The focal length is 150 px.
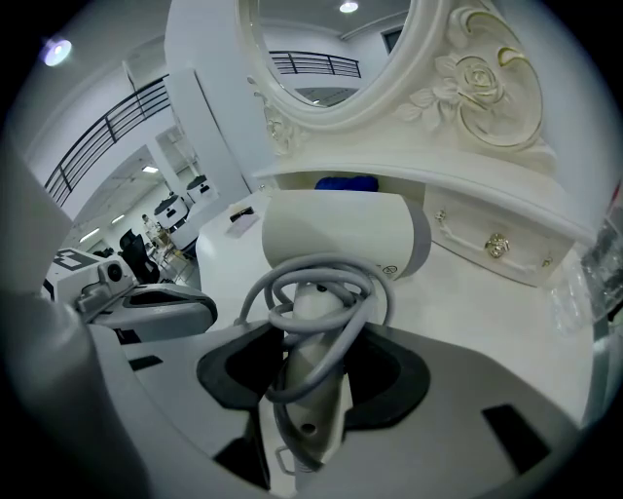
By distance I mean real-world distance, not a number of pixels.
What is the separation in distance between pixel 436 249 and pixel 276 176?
410mm

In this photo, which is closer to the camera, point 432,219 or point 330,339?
point 330,339

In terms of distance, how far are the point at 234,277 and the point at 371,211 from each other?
237mm

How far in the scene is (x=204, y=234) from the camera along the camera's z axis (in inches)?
17.59

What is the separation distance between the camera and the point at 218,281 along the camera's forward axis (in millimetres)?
235

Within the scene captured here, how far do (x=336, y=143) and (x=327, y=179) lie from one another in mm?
87

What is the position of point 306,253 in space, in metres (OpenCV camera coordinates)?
(-0.004, 0.003, 0.085)

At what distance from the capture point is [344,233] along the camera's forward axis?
8.0 cm

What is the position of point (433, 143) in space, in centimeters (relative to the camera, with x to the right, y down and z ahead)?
(17.9, -15.6, 15.4)

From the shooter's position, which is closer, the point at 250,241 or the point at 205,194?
the point at 250,241

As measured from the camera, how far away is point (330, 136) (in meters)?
0.287

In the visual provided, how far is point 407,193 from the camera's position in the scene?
23.0 cm

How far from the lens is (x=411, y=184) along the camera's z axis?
0.214m

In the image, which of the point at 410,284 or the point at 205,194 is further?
the point at 205,194

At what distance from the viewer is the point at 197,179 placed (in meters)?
1.804

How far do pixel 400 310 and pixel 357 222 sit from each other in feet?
0.341

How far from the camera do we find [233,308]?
18.2 cm

